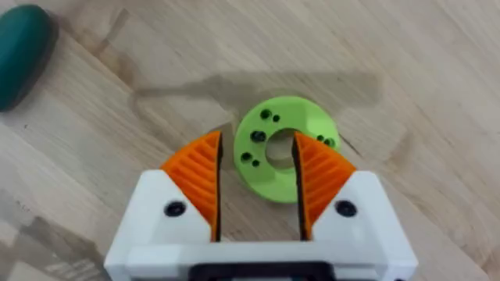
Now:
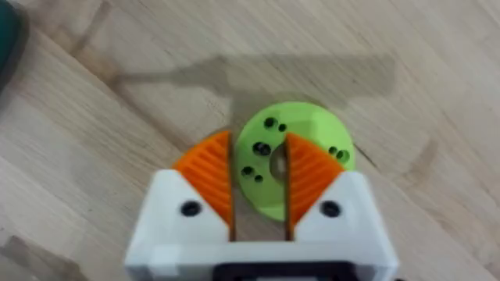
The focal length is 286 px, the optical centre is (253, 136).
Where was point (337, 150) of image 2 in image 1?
[324, 138]
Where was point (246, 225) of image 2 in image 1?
[245, 207]
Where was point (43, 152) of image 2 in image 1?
[66, 140]
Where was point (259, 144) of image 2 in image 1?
[256, 133]
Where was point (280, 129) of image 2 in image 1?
[274, 119]
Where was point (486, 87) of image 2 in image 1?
[455, 85]
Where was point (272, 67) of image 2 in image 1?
[267, 67]
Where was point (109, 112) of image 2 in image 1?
[125, 105]
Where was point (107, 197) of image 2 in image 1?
[121, 181]
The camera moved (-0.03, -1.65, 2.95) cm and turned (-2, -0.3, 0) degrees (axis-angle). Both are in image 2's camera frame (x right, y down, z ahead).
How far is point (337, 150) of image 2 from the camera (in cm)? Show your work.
In image 1: (324, 138)
Lens distortion: small
With the camera's turn undone = (324, 138) rotated by (2, 0.3, 0) degrees = (326, 128)
Disparity in y = 128 - 150 = -22 px
Pixels from centre = 128 - 136 = -8 px
Depth = (focal length * move down - pixels from centre * move ahead) / disparity = (286 * (-1.65) - (-8) * 2.95) / (-22) = (-471.9 - (-23.6)) / (-22) = -448.3 / (-22) = 20.4 cm
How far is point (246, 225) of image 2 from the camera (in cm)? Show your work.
In image 1: (245, 207)
Lens distortion: small
With the camera's turn undone = (245, 207) rotated by (2, 0.3, 0) degrees = (247, 196)
Disparity in y = 196 - 225 = -29 px
Pixels from centre = 196 - 136 = 60 px
Depth = (focal length * move down - pixels from centre * move ahead) / disparity = (286 * (-1.65) - 60 * 2.95) / (-29) = (-471.9 - 177) / (-29) = -648.9 / (-29) = 22.4 cm
